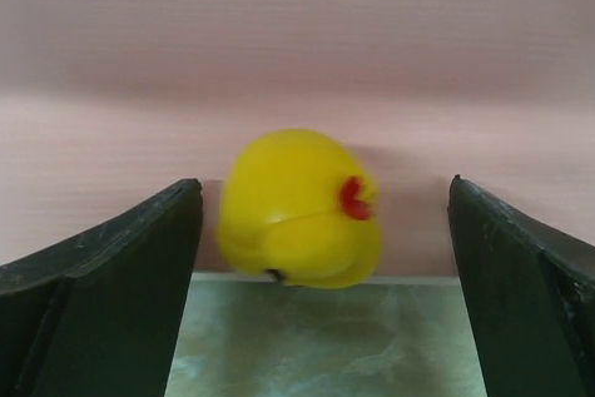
### Looking at the small yellow toy seen at 297,223, how wide is it, in centimeters? Just the number.
4.2

